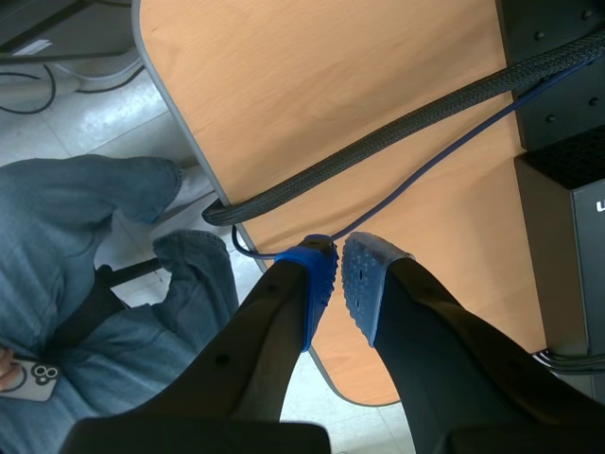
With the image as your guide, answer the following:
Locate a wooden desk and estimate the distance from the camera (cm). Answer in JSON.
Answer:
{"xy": [378, 113], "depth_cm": 28.8}

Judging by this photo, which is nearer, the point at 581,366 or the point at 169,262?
the point at 581,366

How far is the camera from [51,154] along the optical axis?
3.504 ft

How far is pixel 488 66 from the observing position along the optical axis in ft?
0.893

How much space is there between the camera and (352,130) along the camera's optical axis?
0.293m

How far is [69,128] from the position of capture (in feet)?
3.390

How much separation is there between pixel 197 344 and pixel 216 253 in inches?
11.37

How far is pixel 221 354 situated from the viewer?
0.068 m

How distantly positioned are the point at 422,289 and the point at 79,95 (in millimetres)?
1173

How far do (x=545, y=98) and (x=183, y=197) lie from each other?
895 mm

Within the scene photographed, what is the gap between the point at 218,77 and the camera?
0.277 m

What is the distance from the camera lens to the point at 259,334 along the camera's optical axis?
0.238 ft

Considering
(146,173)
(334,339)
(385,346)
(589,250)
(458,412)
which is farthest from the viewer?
(146,173)

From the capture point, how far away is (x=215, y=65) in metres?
0.274

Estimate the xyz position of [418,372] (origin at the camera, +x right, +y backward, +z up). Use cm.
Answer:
(2.6, -8.6, -3.2)

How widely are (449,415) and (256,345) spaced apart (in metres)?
0.040

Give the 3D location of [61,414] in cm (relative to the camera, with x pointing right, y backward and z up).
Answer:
(-45.7, -69.0, -33.9)

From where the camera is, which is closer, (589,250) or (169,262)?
(589,250)
